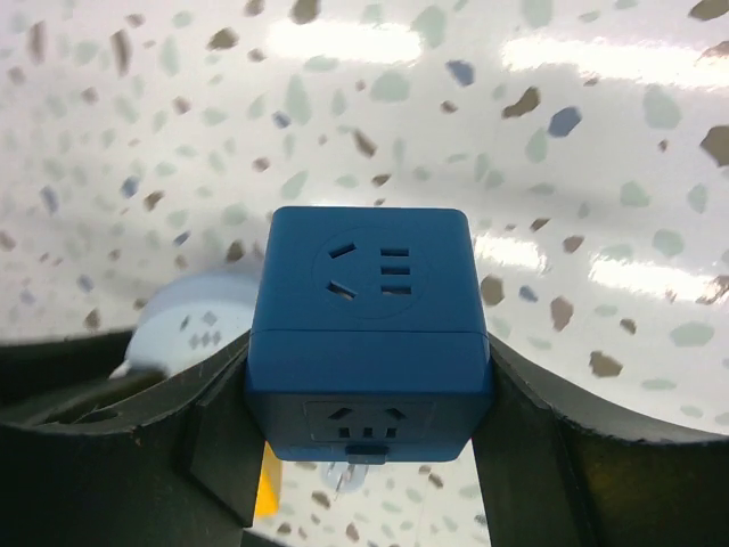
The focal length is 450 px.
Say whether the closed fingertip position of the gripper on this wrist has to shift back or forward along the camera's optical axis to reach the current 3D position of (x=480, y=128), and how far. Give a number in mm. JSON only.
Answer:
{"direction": "forward", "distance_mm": 84}

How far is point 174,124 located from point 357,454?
259mm

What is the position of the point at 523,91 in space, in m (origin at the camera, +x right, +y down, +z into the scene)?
(0.074, -0.094, 0.221)

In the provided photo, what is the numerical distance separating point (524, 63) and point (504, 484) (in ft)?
0.640

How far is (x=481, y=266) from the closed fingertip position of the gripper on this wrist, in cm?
13.2

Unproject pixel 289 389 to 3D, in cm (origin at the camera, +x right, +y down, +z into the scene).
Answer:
(-1.9, 2.4, 10.0)

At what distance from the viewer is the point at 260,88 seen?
0.265 m

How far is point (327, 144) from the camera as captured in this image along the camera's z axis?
26.4 cm

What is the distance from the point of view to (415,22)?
22.5cm

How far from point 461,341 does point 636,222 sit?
0.552ft

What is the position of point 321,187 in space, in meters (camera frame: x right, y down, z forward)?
(-0.032, -0.057, 0.276)

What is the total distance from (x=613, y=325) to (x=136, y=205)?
332 mm

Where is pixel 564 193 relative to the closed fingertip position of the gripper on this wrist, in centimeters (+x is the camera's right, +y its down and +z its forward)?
(10.1, -6.3, 8.2)

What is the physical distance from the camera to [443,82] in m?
0.231

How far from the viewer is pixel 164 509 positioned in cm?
6.9

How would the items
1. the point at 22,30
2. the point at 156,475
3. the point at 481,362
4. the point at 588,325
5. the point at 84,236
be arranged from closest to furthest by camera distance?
the point at 156,475 < the point at 481,362 < the point at 588,325 < the point at 22,30 < the point at 84,236

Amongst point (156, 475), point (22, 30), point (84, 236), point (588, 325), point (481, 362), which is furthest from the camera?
point (84, 236)

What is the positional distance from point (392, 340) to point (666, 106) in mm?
187

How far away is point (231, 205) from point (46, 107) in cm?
16.5

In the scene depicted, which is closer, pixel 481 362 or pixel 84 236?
pixel 481 362

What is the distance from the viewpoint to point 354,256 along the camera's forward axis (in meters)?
0.121

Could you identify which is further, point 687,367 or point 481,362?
point 687,367

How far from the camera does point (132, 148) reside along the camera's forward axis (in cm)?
31.3

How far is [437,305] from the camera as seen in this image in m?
0.113

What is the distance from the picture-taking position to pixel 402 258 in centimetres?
12.1

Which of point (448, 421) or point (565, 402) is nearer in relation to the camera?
point (565, 402)

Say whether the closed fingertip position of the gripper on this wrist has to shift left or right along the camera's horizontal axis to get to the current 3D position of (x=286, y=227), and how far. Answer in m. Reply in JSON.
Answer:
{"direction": "left", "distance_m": 0.023}
